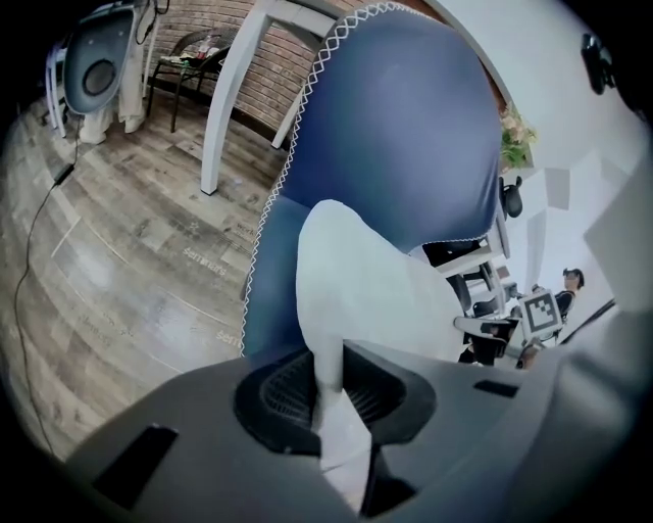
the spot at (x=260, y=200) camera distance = 727mm
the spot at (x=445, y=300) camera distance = 225mm
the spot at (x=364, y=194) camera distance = 229mm
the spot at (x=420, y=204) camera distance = 251mm
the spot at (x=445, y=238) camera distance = 330mm
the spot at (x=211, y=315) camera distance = 425mm
